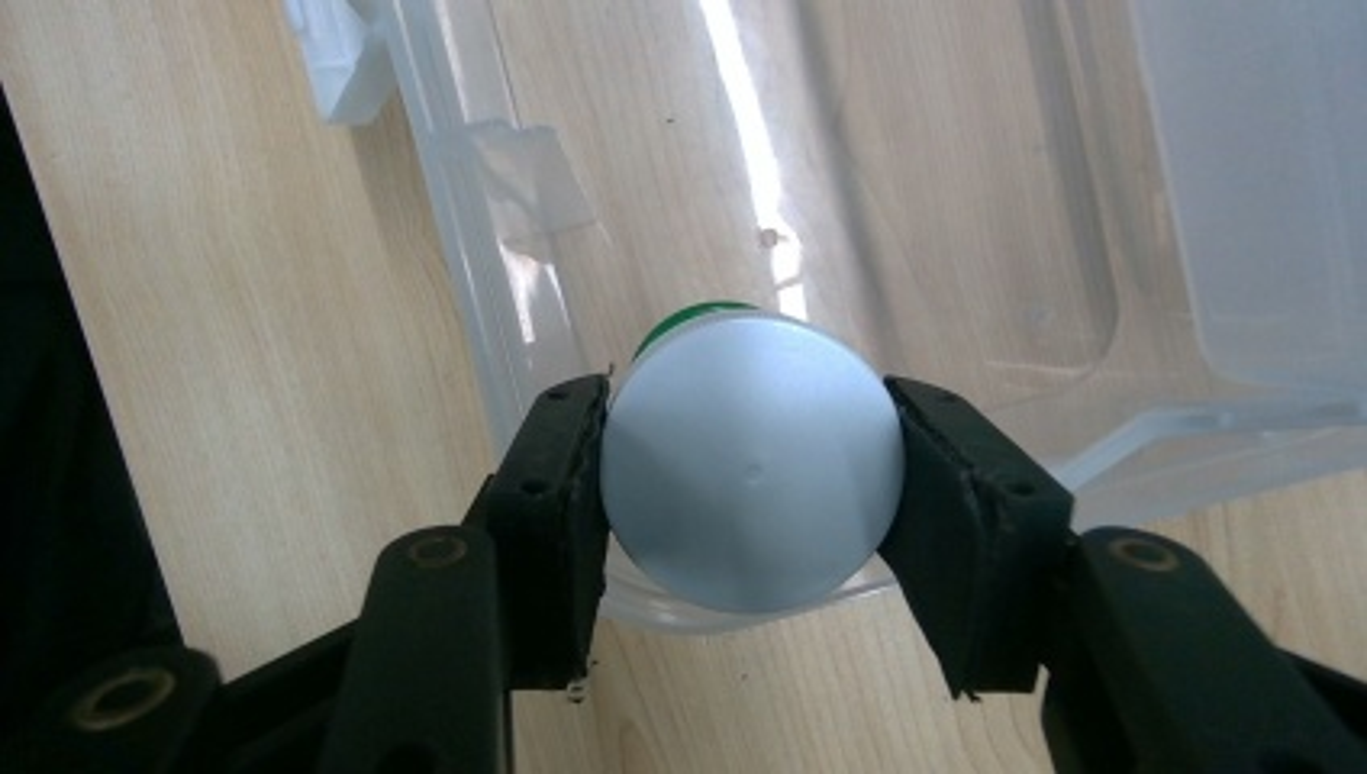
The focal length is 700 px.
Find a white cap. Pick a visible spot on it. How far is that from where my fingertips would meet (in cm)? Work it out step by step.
Where the fingertips would meet: at (737, 427), depth ~ 11.2 cm
White cap: at (752, 433), depth ~ 8.6 cm
Forward = object depth - fingertip depth = 8.6 - 11.2 = -2.6 cm
Right of the fingertips ~ 0.0 cm
Down from the fingertips ~ -0.1 cm
Total distance = sqrt(forward**2 + right**2 + down**2) = sqrt((-2.6)**2 + 0.0**2 + (-0.1)**2) = 2.6 cm
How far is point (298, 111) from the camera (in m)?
0.220
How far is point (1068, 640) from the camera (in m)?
0.069
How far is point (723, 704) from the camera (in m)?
0.234
